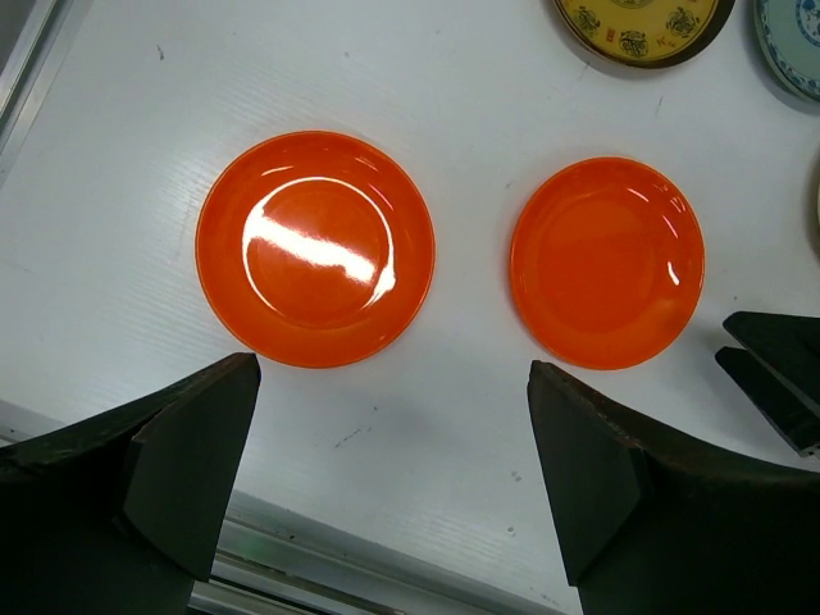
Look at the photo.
Q1. Is the strip of image to the left of the blue-grey patterned plate @ (787, 22) wider than the strip to its right?
A1. yes

Q2. Compared with panning left, does panning the camera right carry less or more chance of the blue-grey patterned plate @ (787, 22) blocking the middle of the view?
A2. more

Q3. Which border of the frame, right or left, lies nearest the yellow-brown patterned plate @ (636, 32)?
A3. right

